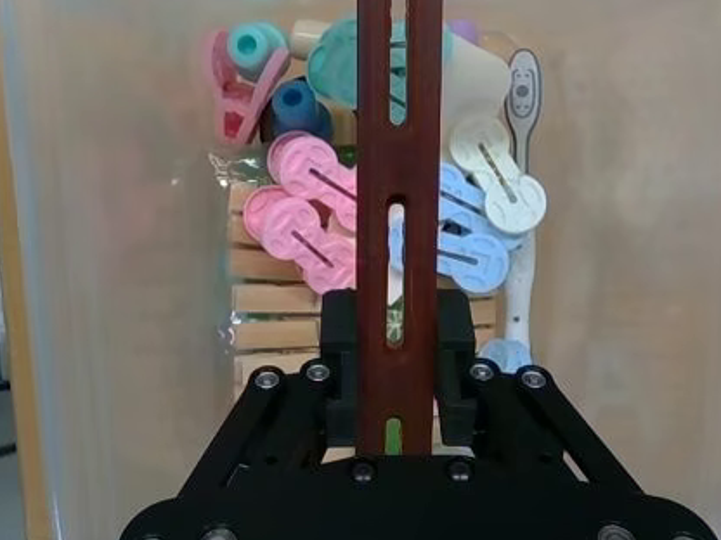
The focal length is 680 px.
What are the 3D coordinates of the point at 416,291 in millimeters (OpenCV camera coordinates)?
(13, 5, 162)

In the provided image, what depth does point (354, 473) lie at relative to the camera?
0.13m

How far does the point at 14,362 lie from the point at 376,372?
1.025 ft

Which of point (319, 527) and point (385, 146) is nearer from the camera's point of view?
point (319, 527)

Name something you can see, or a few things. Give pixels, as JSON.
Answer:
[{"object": "slotted bar", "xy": [401, 85]}]

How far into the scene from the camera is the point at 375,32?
0.497ft

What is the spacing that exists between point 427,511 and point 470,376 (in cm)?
4.5

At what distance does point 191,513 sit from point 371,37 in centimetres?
10.5

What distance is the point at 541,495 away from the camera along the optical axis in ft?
0.39

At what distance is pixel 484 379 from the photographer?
0.517 ft

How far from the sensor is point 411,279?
16.1cm

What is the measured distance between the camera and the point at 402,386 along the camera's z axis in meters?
0.17

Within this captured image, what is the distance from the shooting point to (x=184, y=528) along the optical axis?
115 mm

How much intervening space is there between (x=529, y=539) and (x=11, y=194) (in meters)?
0.36

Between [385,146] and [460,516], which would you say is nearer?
[460,516]

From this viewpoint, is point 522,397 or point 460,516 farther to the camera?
point 522,397

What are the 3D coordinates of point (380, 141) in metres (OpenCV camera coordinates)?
(0.005, -0.030, 0.155)

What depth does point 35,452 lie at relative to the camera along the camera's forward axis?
403mm
